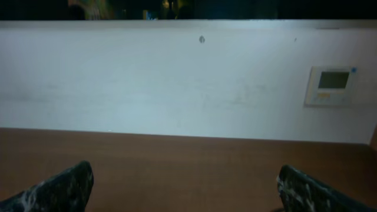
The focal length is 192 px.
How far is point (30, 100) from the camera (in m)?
0.71
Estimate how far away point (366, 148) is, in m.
0.63
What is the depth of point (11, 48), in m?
0.65
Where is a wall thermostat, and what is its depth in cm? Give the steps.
Location: (333, 85)
Edge pixels: (308, 86), (352, 86)
Size in pixels = 352 − 308 = 44 px
Physical size ≈ 13.3 cm
Depth = focal length × physical size / size in pixels = 192 × 13.3 / 44 = 58.0 cm
